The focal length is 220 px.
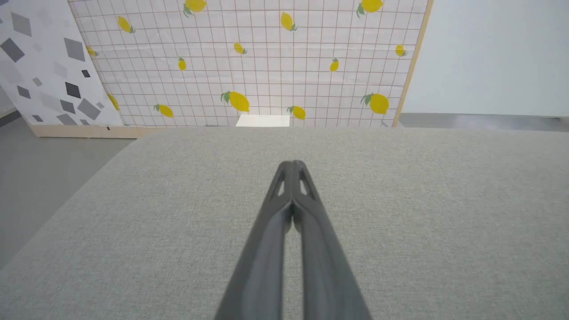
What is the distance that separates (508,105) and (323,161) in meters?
1.330

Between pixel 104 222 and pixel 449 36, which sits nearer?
pixel 104 222

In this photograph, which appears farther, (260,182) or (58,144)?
(58,144)

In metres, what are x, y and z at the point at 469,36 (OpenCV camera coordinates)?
(0.791, -0.493, 0.883)

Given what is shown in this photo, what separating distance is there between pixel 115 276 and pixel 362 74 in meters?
0.894

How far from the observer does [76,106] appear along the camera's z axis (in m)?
0.982

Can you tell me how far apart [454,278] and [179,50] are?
3.187 ft

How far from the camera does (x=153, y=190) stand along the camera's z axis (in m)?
0.295

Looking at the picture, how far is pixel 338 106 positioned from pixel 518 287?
0.800 m

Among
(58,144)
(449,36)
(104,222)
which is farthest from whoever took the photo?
(58,144)

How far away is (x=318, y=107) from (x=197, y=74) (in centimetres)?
51.5

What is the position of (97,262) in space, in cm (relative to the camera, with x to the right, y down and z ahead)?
(-19.3, 11.5, 21.3)

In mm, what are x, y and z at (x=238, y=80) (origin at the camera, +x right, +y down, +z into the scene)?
(-181, -288, 871)

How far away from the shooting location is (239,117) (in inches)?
38.11

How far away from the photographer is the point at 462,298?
176 mm

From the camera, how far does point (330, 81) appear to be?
854 mm

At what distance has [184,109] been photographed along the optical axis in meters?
0.960

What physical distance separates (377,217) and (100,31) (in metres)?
1.094

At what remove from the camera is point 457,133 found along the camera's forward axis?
0.415 meters

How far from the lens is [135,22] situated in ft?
2.480

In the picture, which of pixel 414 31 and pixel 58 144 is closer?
pixel 414 31

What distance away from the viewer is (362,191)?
27.6 cm

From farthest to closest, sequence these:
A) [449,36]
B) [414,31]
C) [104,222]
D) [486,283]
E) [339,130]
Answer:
[449,36] > [414,31] > [339,130] > [104,222] > [486,283]
